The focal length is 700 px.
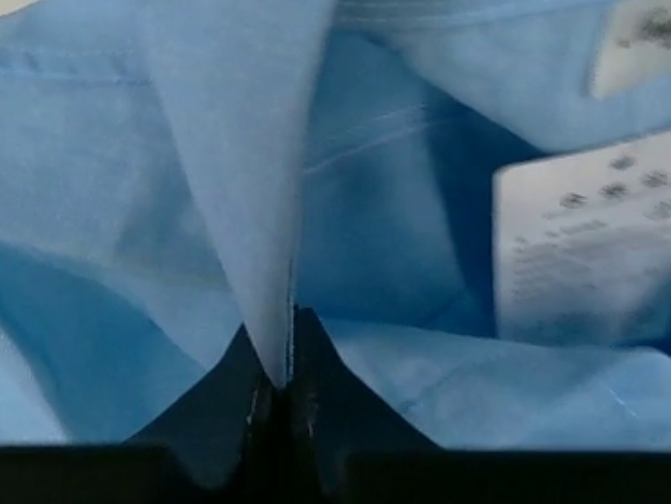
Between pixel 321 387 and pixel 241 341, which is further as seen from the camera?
pixel 241 341

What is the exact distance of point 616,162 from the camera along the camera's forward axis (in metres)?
0.138

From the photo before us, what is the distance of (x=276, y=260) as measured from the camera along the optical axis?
0.105m

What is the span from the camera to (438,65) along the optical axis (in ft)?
0.366

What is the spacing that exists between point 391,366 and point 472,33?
0.071 metres

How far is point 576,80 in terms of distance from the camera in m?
0.118

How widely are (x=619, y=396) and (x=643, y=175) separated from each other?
0.149ft

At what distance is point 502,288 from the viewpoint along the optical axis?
0.163m

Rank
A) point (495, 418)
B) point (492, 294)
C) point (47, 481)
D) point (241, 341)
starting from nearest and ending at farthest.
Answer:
point (47, 481) → point (241, 341) → point (495, 418) → point (492, 294)

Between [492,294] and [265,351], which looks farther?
[492,294]

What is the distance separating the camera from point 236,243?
4.04 inches

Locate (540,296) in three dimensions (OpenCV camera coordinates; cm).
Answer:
(4.7, 1.0, 16.6)

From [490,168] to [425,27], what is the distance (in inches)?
1.93

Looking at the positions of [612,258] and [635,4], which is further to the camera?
[612,258]

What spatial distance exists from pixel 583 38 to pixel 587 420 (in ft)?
0.256

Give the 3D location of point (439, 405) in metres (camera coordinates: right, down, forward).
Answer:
(0.021, 0.031, 0.146)

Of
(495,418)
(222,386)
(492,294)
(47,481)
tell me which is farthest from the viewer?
(492,294)

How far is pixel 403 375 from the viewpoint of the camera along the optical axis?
14.7 cm

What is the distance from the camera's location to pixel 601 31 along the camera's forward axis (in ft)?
0.362

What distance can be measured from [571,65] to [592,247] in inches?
2.12

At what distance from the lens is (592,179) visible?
0.458 feet

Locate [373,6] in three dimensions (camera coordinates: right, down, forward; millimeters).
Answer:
(5, -35, 99)

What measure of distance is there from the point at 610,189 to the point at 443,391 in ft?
0.173
